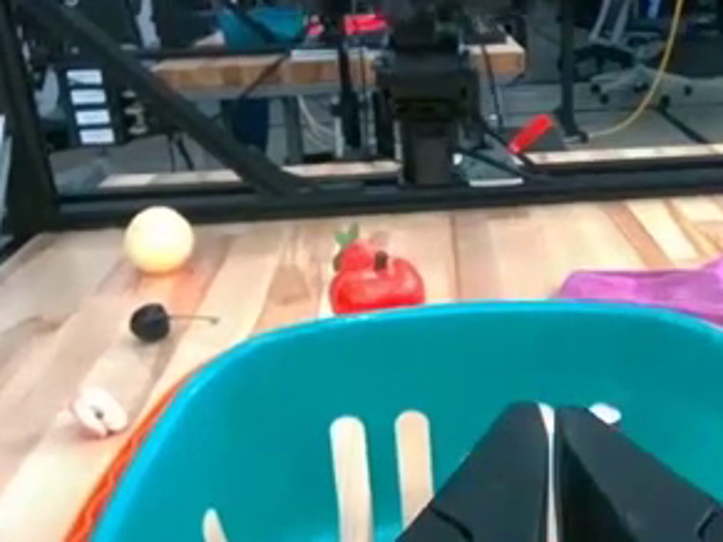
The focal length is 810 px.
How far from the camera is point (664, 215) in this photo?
2.298ft

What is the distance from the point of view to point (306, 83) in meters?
1.78

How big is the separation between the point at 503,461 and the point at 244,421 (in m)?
0.24

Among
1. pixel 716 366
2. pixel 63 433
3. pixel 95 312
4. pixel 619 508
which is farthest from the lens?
pixel 95 312

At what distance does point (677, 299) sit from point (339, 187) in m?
0.37

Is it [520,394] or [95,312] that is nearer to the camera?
[520,394]

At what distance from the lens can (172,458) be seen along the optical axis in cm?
28.4

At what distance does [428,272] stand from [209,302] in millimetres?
162

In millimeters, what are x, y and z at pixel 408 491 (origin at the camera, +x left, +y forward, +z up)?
(-20, 335, -91)

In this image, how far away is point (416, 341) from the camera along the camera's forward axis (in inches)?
12.56

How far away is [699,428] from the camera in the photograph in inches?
11.78

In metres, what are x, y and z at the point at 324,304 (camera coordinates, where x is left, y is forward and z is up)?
(0.024, 0.588, -0.024)

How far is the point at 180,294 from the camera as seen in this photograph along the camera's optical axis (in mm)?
627

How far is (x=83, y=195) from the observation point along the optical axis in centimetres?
82.8

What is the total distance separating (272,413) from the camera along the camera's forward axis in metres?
0.33

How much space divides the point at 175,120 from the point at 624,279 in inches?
16.80

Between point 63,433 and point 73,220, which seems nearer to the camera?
point 63,433

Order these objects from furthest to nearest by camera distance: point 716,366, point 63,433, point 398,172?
point 398,172 → point 63,433 → point 716,366

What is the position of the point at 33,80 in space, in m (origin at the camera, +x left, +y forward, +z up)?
(0.278, 0.758, 0.163)

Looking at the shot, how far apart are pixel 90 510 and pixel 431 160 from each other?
1.783 feet

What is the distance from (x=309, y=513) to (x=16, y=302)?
39.0cm

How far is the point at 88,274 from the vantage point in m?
0.68

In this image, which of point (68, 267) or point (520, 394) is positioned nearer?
point (520, 394)
